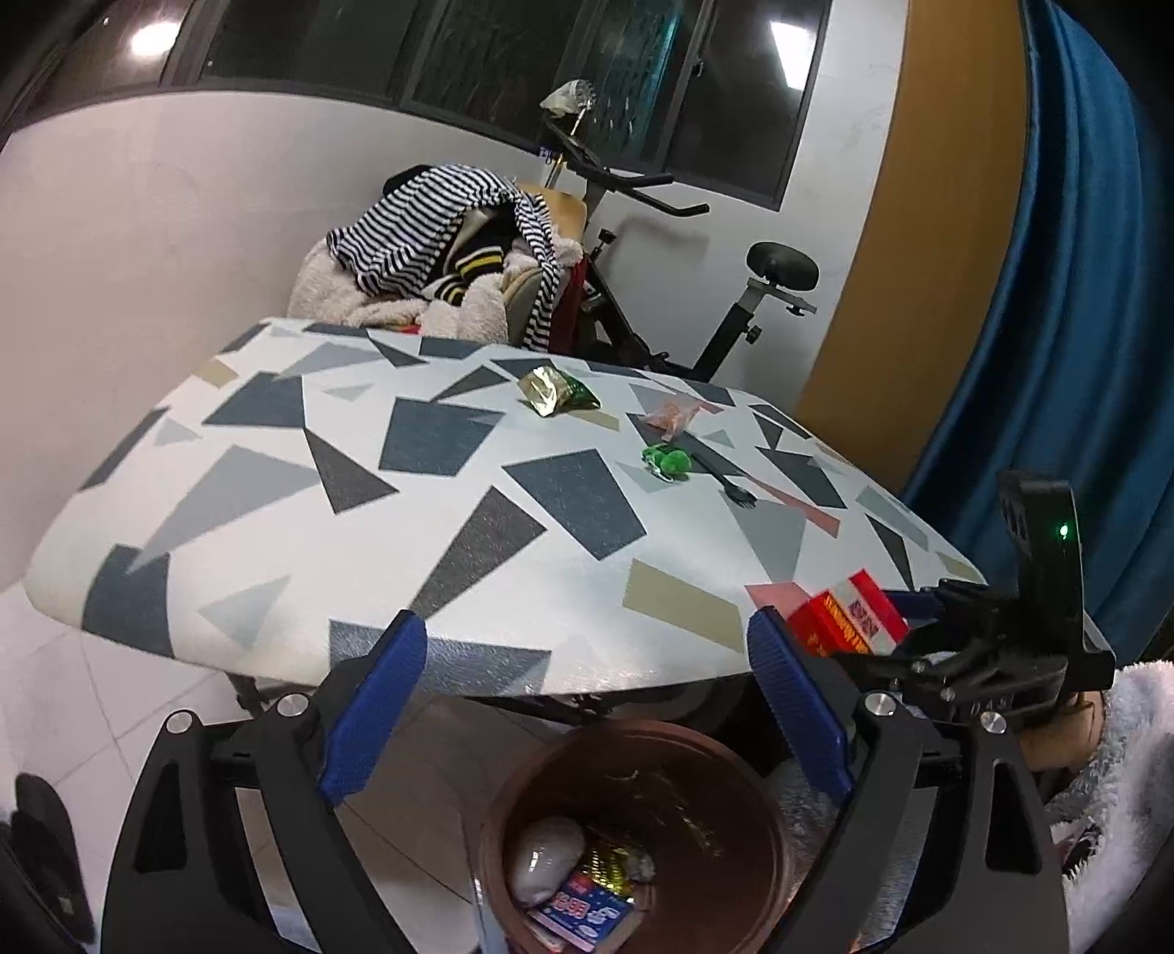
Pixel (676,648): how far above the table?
It's 0 mm up.
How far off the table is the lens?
The camera is at 194 mm.
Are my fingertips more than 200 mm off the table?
No.
